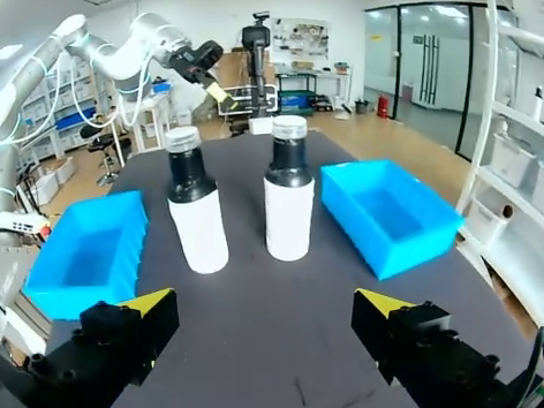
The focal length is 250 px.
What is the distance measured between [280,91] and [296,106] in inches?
15.14

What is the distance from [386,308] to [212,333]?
240 mm

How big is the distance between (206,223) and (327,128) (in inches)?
131.48

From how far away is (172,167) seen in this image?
0.254m

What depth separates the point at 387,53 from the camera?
350.3cm

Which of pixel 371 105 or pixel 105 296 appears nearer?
pixel 105 296

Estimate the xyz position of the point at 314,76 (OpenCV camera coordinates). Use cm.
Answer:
(75.5, -232.7, 397.2)

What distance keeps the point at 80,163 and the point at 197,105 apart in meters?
2.213

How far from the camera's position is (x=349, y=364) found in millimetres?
216

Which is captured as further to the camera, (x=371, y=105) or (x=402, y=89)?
(x=371, y=105)

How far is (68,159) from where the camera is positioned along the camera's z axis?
91.71 inches

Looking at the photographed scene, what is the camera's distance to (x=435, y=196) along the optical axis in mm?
357

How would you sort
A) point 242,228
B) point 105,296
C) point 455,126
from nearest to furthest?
point 105,296 → point 242,228 → point 455,126

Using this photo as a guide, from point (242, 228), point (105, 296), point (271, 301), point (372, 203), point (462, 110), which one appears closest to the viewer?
point (105, 296)

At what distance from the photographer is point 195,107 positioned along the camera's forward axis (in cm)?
388.9

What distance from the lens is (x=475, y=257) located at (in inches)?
41.17

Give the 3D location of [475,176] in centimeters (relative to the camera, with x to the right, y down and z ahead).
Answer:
(125.5, -17.7, 111.4)

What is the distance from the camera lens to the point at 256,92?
2.460 meters

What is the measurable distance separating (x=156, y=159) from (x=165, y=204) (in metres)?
0.276

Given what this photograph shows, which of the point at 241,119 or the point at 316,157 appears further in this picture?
the point at 241,119

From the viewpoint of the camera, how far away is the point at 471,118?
2324mm

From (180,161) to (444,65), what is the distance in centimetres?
399.0

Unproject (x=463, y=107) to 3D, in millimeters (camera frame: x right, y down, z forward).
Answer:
(2635, -1353, 2393)
